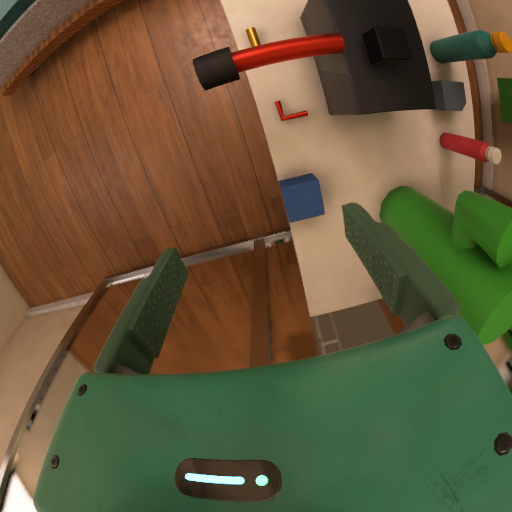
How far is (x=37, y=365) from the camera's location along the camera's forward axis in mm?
1048

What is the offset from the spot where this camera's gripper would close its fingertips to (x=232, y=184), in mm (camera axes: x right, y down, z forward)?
(-123, -357, 1049)

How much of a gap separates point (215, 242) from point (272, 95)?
1.102 metres

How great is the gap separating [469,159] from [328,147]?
1.106 feet

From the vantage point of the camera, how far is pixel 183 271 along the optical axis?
15.0 cm

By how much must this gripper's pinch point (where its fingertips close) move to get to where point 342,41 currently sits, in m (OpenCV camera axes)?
(0.089, -0.217, 0.025)

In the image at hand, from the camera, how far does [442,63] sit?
0.801ft

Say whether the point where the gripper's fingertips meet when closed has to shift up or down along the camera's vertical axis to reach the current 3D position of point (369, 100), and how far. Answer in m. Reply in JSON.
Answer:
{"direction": "up", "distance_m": 0.169}

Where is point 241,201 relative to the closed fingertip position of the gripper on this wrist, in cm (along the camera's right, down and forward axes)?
(-7.8, -27.8, 109.9)

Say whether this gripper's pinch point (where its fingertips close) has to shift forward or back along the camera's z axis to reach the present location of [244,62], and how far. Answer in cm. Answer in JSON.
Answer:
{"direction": "forward", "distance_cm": 4.6}

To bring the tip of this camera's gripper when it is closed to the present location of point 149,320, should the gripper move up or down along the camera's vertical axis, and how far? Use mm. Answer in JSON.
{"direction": "down", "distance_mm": 39}

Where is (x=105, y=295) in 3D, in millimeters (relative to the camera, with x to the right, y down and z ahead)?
(-978, 257, 1343)

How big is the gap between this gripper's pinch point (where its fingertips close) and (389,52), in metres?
0.239

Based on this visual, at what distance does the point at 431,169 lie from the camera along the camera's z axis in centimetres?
36.5

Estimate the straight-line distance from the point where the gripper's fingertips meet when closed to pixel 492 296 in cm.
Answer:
24.5

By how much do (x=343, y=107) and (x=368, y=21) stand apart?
12.5cm

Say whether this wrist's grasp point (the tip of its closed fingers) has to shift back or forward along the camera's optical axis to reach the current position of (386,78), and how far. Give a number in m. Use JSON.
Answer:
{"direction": "forward", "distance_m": 0.052}

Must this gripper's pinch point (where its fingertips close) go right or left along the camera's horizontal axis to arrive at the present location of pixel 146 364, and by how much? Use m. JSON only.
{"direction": "left", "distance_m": 0.052}

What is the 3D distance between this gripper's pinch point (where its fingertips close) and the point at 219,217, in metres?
1.182

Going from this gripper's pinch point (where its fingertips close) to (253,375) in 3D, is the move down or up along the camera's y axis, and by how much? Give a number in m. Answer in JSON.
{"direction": "down", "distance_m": 0.034}
